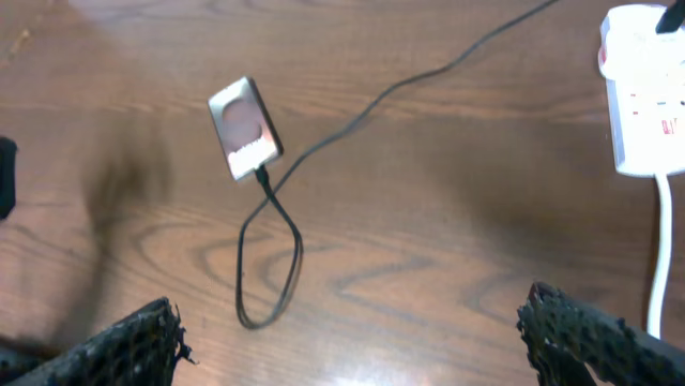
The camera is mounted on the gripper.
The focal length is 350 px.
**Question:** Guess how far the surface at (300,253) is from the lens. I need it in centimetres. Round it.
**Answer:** 41 cm.

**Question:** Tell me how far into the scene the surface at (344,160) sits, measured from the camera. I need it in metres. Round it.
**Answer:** 0.45 m.

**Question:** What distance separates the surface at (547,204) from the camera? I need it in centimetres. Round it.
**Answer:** 36 cm.

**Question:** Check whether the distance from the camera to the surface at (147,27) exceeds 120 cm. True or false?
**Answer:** False.

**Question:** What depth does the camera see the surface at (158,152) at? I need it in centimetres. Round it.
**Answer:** 54 cm.

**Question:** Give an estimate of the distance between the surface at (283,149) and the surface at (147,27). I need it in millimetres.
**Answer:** 466 mm.

